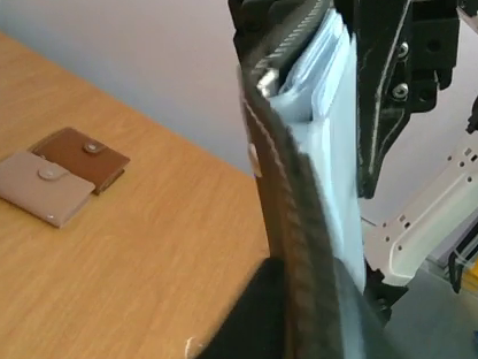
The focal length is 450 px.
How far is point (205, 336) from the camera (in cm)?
51.3
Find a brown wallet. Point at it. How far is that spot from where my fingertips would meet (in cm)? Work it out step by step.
Where the fingertips would meet: pixel (301, 281), depth ~ 9.5 cm
Brown wallet: pixel (68, 147), depth ~ 62.2 cm
Forward = object depth - fingertip depth = 62.2 - 9.5 = 52.7 cm
Right of the fingertips ~ -32.1 cm
Down from the fingertips ~ 0.2 cm
Distance = sqrt(forward**2 + right**2 + down**2) = sqrt(52.7**2 + (-32.1)**2 + 0.2**2) = 61.7 cm
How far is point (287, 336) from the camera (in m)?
0.07
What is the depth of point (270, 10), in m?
0.18
